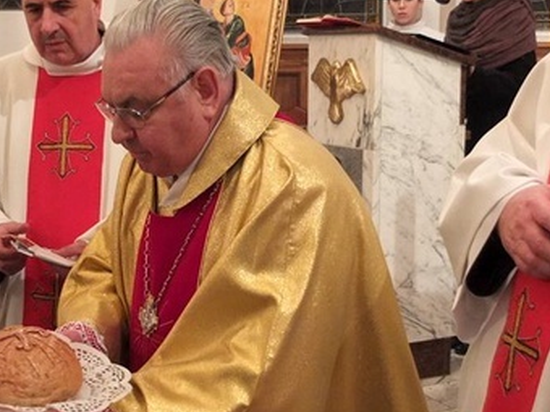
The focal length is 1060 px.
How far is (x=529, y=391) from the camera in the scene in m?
1.99

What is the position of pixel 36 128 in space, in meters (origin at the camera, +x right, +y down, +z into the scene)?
(-0.80, -0.26, 3.51)

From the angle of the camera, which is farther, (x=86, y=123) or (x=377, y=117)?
(x=377, y=117)

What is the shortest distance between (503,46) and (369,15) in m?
2.55

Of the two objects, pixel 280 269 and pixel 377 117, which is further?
pixel 377 117

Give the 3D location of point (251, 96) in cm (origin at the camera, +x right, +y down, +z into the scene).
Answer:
(-5, -24, 233)

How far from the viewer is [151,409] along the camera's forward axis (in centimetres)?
203

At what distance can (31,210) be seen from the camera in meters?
3.47

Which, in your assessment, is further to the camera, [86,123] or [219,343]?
[86,123]

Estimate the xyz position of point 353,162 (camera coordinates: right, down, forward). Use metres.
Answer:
(0.36, -0.21, 5.04)

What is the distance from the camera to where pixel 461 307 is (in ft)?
7.25

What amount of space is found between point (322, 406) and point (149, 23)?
2.81 ft

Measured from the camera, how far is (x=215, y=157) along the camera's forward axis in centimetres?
226

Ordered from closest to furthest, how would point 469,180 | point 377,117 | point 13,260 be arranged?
point 469,180 → point 13,260 → point 377,117

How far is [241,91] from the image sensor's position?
2.32m

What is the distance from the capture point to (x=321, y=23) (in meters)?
5.00

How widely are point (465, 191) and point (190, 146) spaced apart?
57 centimetres

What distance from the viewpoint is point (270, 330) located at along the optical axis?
6.83ft

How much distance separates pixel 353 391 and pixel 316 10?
6149mm

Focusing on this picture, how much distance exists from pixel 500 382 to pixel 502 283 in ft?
0.64

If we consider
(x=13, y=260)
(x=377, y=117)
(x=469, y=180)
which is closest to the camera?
(x=469, y=180)

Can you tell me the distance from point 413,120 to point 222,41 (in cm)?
294

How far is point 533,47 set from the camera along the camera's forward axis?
576 cm
